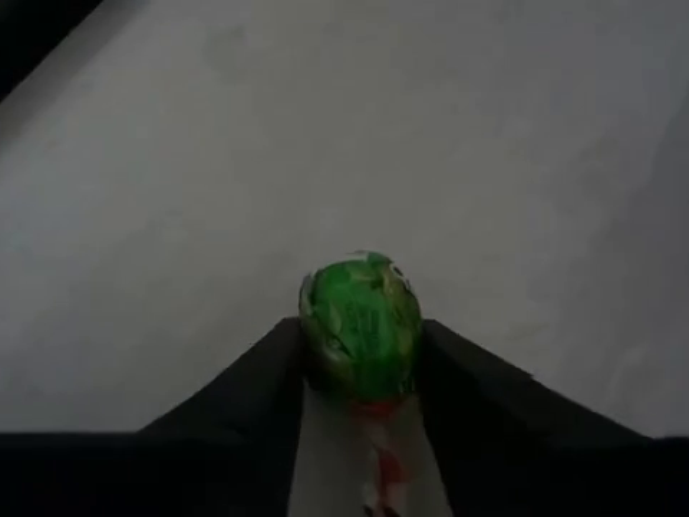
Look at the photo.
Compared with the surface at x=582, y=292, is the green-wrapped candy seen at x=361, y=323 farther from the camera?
no

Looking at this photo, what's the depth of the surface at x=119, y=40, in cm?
About 15cm from the camera.

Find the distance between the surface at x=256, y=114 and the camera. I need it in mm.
Roughly 140mm from the viewpoint.

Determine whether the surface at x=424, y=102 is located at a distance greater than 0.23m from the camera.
no

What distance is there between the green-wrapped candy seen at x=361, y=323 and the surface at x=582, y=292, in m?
They're about 0.07m apart.

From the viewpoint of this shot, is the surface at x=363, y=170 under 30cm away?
yes

